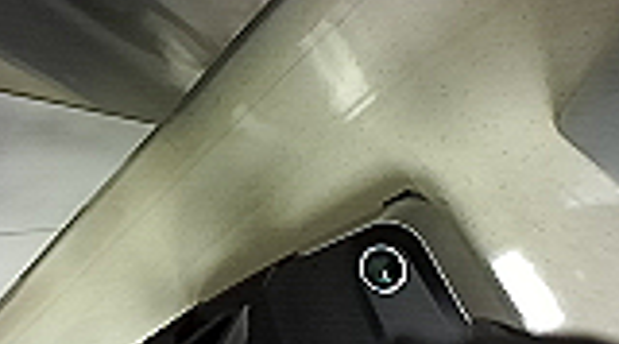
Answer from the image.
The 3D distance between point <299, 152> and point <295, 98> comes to 0.125 m.
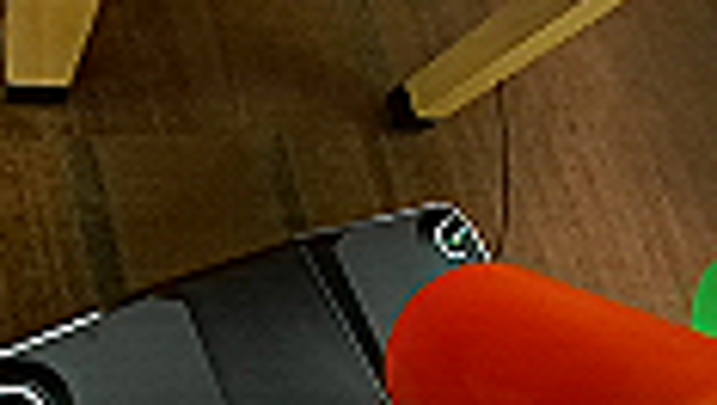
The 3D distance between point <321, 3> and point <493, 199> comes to 0.575 m.
